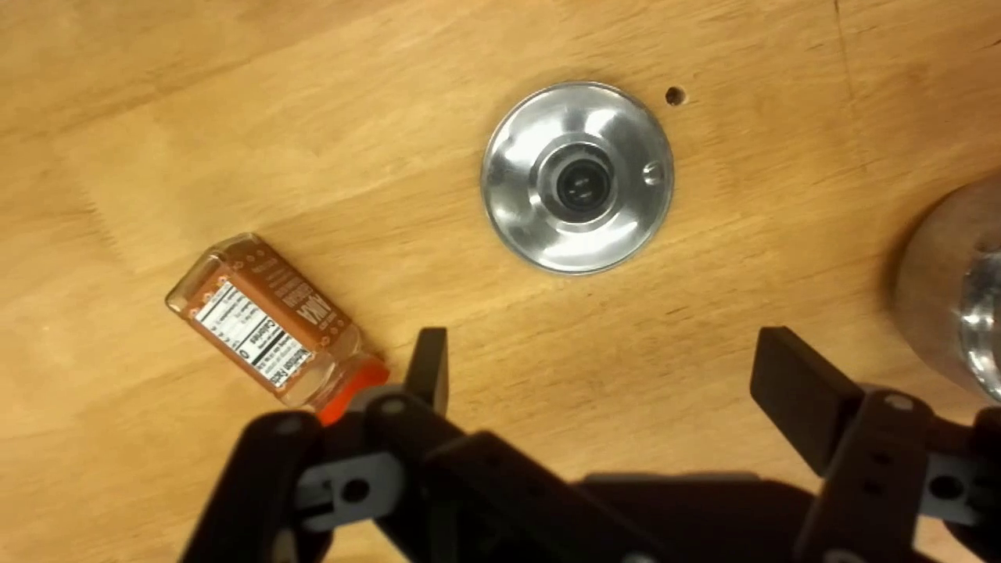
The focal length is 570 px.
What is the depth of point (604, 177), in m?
0.276
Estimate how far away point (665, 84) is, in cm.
28.1
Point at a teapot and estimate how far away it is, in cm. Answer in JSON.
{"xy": [933, 289], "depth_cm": 26.4}
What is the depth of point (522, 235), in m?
0.290
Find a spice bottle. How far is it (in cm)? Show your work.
Pixel: (263, 317)
Edge pixels: (246, 372), (317, 289)
Size in the image = √((317 − 246)² + (372 − 289)²) = 109 px
True size ≈ 5.5 cm
Depth = focal length × true size / size in the image = 570 × 5.5 / 109 = 28.8 cm
